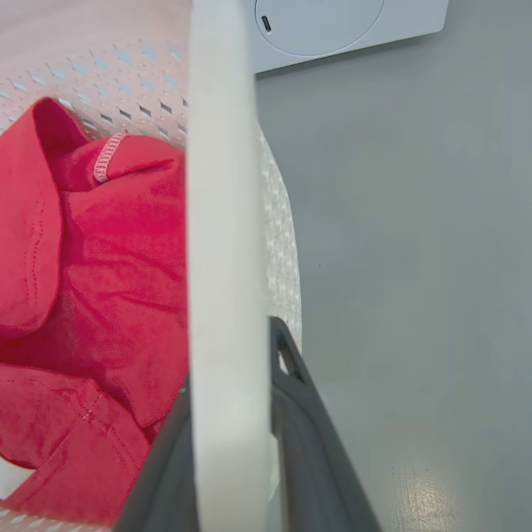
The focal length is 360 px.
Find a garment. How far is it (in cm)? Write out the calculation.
Position in the image: (52, 337)
Endpoints: (4, 457), (127, 135)
Span in pixels = √((127 − 4)² + (457 − 135)²) = 345 px
Physical span ≈ 15.7 cm
Depth = focal length × physical span ÷ span in pixels = 360 × 15.7 ÷ 345 = 16.4 cm
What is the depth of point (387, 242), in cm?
18.4
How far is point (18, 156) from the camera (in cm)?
17.1
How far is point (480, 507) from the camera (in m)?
0.156
